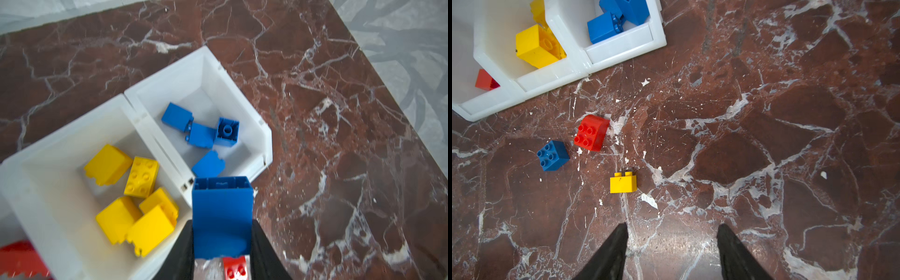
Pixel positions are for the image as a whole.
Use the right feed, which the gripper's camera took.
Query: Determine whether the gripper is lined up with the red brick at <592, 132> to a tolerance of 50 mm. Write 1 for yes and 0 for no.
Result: 0
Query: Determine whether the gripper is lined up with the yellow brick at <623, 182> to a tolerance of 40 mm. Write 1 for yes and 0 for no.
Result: 0
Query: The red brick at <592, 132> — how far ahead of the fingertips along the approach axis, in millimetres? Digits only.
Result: 139
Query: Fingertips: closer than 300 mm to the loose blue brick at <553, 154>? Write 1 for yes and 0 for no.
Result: 1
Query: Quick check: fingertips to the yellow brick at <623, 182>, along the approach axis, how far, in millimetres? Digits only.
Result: 100
